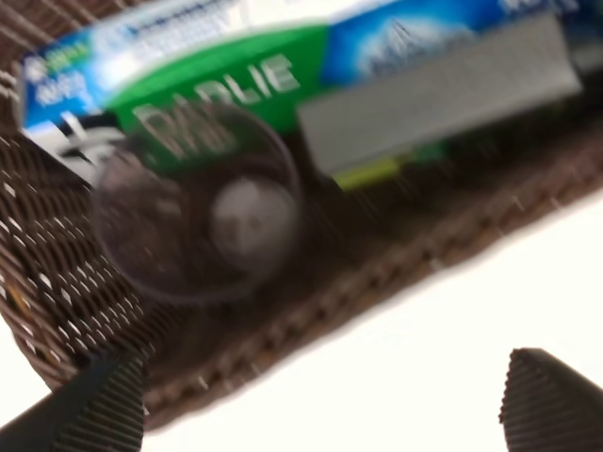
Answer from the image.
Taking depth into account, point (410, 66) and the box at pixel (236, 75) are 7 cm apart.
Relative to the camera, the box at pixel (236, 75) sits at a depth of 23 cm.
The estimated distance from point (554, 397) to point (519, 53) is 15 cm.
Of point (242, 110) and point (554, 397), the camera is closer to point (554, 397).
